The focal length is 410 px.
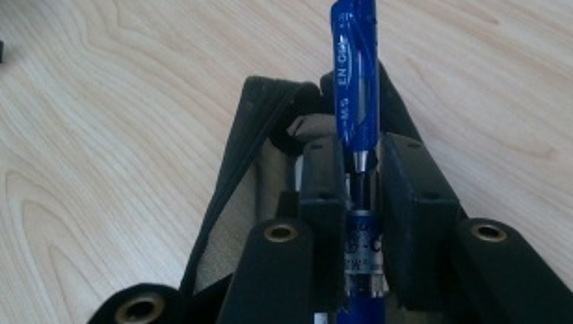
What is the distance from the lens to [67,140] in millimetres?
273

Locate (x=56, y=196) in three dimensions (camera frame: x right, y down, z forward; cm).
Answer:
(-13.7, 2.0, 25.4)

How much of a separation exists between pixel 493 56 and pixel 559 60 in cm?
3.6

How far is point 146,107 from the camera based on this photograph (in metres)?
0.271

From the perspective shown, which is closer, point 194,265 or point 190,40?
point 194,265

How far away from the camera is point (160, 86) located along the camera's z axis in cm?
27.6

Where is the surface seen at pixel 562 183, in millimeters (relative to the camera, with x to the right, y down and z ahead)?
(138, 11, 190)

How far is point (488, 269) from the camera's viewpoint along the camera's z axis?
60 millimetres

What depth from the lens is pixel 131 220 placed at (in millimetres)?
235

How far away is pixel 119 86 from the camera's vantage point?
28.4 centimetres

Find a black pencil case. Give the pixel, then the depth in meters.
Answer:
(248, 129), 0.164 meters

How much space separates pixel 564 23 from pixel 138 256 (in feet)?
0.930

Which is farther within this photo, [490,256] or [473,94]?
[473,94]

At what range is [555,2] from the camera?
0.239 m

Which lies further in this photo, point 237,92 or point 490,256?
point 237,92

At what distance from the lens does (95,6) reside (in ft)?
1.082

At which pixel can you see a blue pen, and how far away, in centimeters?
(356,77), 9.5 centimeters

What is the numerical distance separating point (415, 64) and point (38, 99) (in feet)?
0.848
